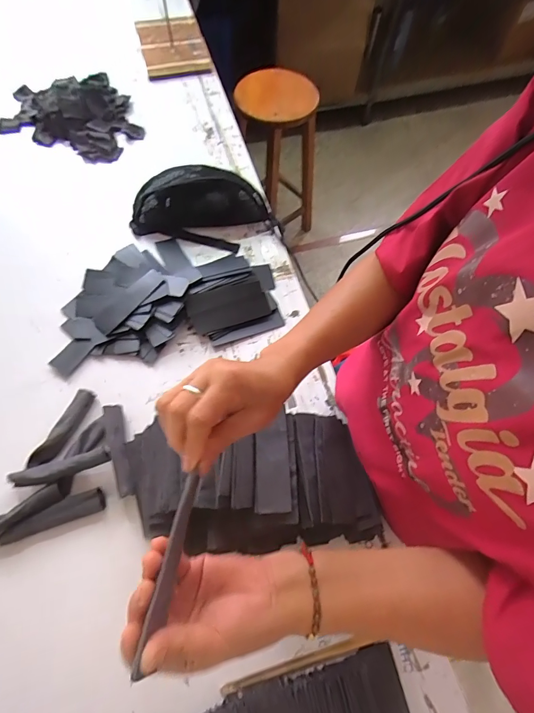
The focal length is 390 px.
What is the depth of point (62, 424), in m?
0.624
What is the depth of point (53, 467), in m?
0.584
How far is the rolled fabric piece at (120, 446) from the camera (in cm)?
62.1
